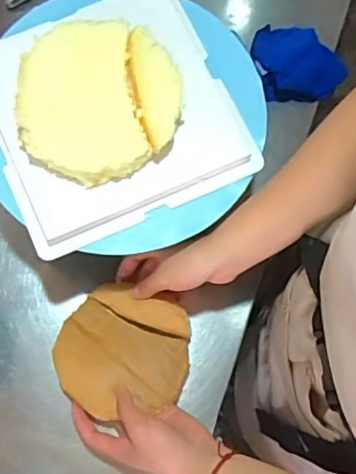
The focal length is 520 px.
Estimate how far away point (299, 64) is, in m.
0.66
